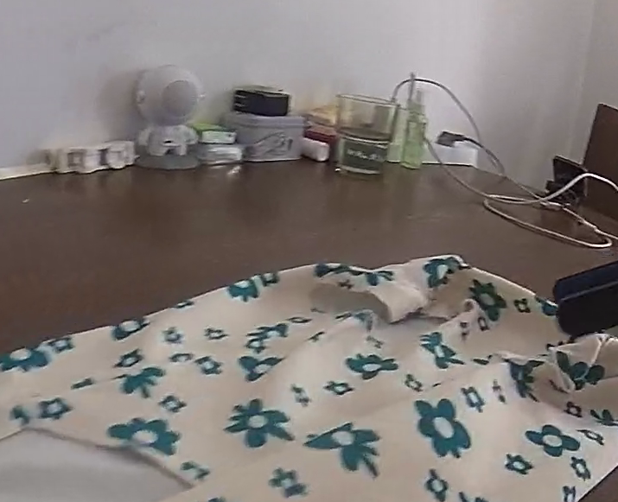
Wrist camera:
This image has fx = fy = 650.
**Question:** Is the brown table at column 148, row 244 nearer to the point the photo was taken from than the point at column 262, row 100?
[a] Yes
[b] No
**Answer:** a

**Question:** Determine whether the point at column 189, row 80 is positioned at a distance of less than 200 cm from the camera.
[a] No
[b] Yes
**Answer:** b

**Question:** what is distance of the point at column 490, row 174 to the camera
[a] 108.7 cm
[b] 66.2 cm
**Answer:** a

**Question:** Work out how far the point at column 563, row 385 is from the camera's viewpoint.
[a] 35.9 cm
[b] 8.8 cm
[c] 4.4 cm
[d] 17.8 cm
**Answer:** a

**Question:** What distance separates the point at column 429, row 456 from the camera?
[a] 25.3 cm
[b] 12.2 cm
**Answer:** a

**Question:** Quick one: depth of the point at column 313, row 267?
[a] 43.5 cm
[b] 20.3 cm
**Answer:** a

